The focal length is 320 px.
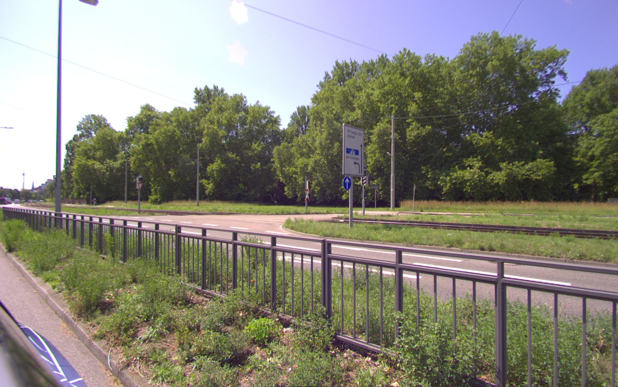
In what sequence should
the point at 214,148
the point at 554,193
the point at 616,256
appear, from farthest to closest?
the point at 214,148 > the point at 554,193 > the point at 616,256

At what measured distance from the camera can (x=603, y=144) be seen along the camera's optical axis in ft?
151

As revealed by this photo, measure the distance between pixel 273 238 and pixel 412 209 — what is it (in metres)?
24.6

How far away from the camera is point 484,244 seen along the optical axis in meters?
9.59

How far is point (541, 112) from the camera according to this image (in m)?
41.6

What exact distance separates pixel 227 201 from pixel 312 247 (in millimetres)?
55847

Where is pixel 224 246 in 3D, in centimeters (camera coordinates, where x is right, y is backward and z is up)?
(-262, -1058, -173)

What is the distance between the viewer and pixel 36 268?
6018 mm

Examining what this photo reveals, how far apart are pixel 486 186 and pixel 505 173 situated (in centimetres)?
248

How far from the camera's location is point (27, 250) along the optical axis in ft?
24.2

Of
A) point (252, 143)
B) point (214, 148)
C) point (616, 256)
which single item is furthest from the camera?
point (252, 143)

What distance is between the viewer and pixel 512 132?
133 feet

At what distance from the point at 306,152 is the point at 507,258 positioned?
48.4 m

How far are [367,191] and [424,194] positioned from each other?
7566 mm

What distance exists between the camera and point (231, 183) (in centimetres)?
6674

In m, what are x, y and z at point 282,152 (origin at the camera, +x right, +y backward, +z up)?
(-3.63, -54.10, 6.53)

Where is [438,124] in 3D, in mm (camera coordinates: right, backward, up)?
(19779, -47193, 9700)

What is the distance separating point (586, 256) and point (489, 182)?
32.3 m

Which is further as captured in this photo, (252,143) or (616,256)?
(252,143)

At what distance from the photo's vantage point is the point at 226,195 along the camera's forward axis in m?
78.0

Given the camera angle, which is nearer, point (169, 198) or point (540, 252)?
point (540, 252)

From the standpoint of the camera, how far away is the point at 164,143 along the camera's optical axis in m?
69.2

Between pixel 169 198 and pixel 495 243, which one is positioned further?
pixel 169 198
